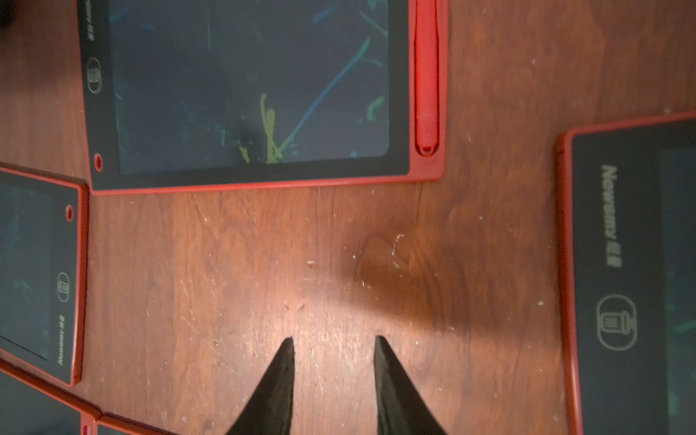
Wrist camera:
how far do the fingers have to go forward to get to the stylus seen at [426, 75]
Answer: 6.1 centimeters
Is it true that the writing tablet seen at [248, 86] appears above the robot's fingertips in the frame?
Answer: yes
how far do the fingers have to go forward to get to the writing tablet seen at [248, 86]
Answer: 8.2 centimeters
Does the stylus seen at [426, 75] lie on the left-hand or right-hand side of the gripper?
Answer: right
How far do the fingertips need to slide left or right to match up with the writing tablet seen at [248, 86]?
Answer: 4.9 centimeters left
